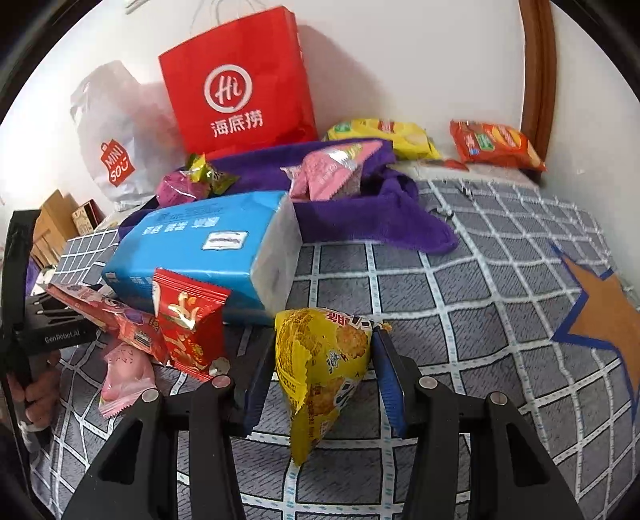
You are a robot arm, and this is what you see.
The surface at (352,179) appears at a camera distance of 19.3 cm.
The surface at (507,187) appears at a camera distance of 24.5 cm.
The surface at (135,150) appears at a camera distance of 30.9 cm.
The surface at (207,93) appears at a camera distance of 28.6 cm.
